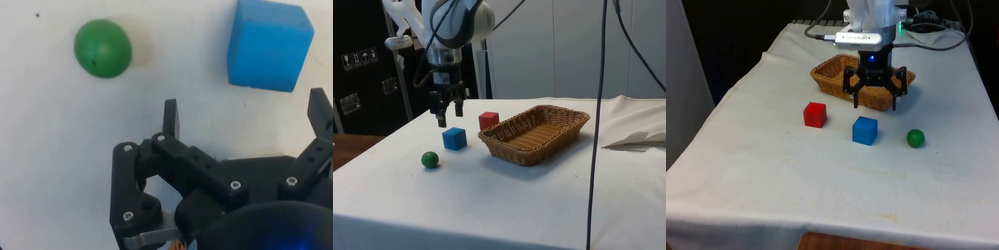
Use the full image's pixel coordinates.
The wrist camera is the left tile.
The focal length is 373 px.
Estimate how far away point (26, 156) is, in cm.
39.4
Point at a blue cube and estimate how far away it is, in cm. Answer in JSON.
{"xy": [268, 44], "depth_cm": 25.6}
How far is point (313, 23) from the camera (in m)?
0.300
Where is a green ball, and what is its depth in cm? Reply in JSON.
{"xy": [103, 48], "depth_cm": 27.5}
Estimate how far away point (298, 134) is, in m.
0.368
